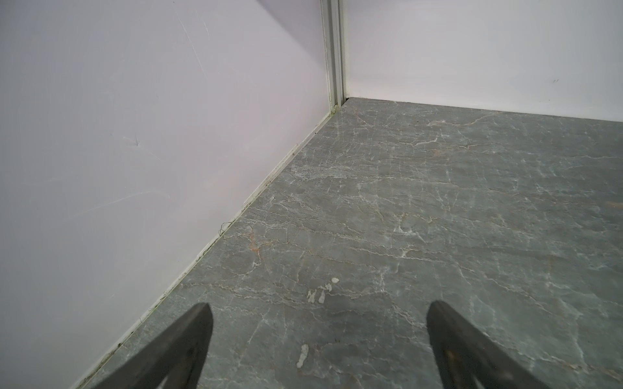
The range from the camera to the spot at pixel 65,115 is nineteen centimetres.
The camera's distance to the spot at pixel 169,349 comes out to seven centimetres.
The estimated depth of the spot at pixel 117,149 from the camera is twenty-three centimetres.
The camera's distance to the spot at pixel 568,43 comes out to thirty-four centimetres.
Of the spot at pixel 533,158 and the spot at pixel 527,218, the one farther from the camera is the spot at pixel 533,158.
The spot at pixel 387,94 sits fifty-two centimetres from the camera.
